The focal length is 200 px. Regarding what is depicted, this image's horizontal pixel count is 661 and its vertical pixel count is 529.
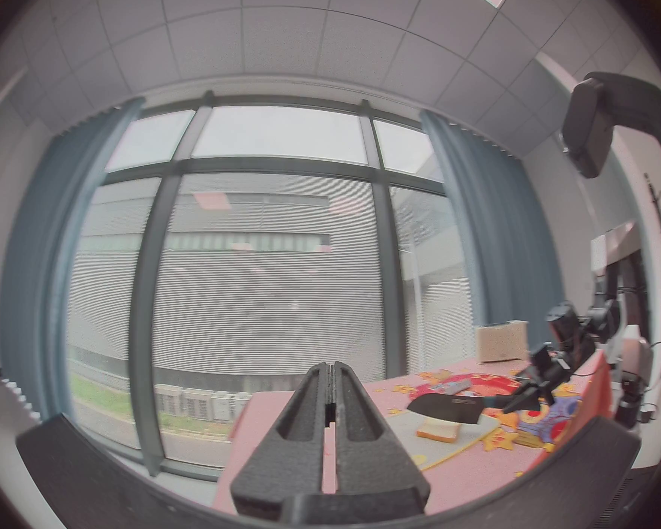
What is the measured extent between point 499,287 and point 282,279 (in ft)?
4.612

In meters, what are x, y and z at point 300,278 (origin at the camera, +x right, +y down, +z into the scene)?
(-0.173, 0.085, 1.143)

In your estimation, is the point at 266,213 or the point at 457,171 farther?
the point at 457,171

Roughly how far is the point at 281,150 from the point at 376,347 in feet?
5.081

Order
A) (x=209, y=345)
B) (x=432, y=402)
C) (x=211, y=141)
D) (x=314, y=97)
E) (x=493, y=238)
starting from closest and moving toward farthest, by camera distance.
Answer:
1. (x=432, y=402)
2. (x=209, y=345)
3. (x=493, y=238)
4. (x=211, y=141)
5. (x=314, y=97)

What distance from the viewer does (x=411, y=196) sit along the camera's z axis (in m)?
1.470

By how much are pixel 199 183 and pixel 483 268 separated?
6.707 ft

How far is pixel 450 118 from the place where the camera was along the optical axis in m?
1.613

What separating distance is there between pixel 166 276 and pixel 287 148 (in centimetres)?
123.1

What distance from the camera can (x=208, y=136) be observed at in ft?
4.155

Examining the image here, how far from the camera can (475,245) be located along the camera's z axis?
3.819 feet

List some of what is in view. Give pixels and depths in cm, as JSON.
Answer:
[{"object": "bread", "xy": [438, 429], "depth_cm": 28.3}]

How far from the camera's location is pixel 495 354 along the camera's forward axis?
634 millimetres

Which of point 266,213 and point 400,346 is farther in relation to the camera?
point 266,213

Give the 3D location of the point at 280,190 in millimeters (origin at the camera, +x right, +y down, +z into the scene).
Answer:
(-334, -500, 1252)

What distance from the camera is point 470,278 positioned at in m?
1.182

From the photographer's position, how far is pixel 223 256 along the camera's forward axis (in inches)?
42.24

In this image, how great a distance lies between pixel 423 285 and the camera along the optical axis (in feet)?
4.141
